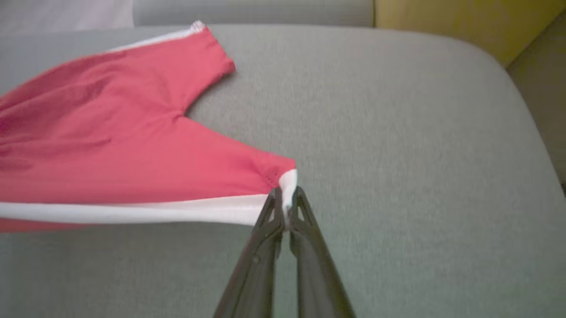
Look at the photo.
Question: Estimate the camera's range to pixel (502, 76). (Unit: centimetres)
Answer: About 29.8 centimetres.

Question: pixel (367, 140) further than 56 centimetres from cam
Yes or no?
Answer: no

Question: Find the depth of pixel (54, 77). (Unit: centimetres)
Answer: 26.8 centimetres, roughly.

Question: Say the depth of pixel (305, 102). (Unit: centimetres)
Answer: It's 26.4 centimetres away.

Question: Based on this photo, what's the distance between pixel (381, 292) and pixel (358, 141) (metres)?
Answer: Straight line: 0.151 metres.

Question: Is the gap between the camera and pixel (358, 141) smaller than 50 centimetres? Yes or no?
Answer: yes

